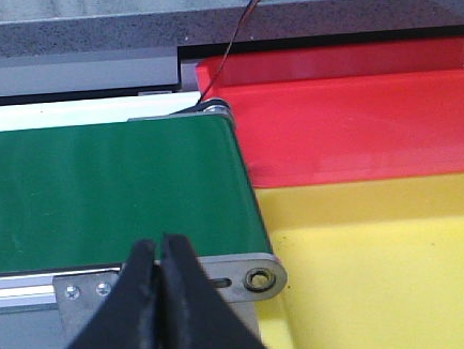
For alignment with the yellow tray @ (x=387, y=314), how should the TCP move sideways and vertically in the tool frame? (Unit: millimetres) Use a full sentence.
You point straight at the yellow tray after moving 128 mm right and 131 mm down.
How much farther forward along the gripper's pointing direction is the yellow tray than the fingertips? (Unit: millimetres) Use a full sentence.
The gripper's remaining advance to be level with the yellow tray is 152 mm.
